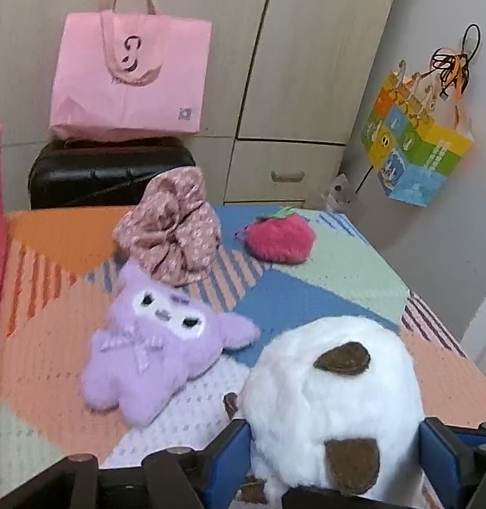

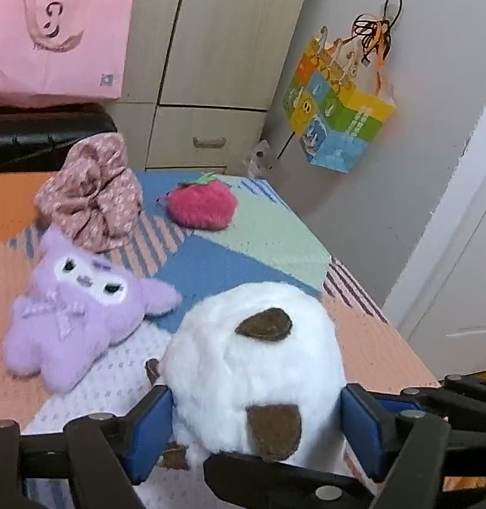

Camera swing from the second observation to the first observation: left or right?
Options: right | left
left
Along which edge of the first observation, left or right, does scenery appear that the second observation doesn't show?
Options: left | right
left
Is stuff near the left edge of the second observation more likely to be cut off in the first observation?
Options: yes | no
no
